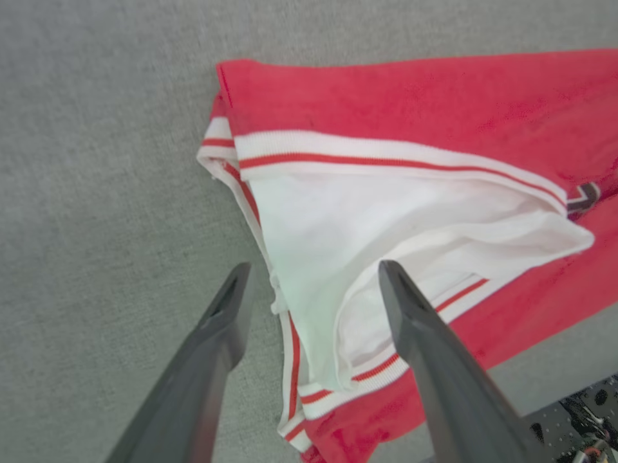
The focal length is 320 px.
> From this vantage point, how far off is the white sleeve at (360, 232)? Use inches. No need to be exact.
Approx. 6 in
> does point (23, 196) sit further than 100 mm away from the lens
Yes
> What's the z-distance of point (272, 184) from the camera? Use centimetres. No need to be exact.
Approx. 14 cm
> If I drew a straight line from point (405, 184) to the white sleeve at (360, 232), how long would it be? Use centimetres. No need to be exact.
Approx. 3 cm
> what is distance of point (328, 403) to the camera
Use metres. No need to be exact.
Approx. 0.17 m
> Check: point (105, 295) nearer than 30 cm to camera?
Yes
